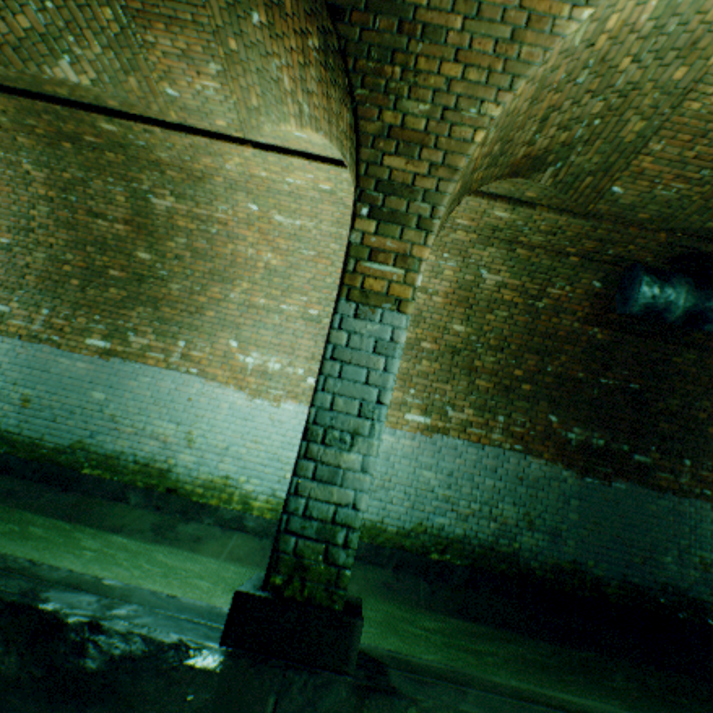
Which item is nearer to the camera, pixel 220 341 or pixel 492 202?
pixel 492 202

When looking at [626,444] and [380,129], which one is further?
[626,444]

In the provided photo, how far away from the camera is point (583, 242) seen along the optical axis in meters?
6.24

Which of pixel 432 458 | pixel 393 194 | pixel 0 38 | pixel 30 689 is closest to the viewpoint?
pixel 30 689

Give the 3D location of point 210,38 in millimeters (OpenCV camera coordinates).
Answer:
(-1379, -3016, 4642)

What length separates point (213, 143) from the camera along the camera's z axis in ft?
20.1

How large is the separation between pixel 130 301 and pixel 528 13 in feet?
23.4

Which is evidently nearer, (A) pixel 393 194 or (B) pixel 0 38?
(A) pixel 393 194

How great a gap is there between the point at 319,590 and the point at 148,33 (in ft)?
16.6

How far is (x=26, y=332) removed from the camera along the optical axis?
8232 millimetres

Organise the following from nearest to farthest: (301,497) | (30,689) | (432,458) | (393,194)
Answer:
(30,689)
(301,497)
(393,194)
(432,458)

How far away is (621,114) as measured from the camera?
164 inches

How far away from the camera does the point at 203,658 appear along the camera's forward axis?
246 cm

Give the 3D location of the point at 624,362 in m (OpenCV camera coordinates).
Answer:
(4.05, 0.07, 7.71)

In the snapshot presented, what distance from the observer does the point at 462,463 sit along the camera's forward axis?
7.80 meters

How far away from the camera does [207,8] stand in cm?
432

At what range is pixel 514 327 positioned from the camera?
774 centimetres

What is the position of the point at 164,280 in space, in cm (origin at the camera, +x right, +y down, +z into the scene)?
(-298, -124, 819)

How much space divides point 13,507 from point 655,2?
834cm

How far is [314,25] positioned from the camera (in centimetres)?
344

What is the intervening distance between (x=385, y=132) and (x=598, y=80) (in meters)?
1.83

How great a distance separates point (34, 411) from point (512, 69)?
792 centimetres

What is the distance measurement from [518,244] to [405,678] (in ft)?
17.9
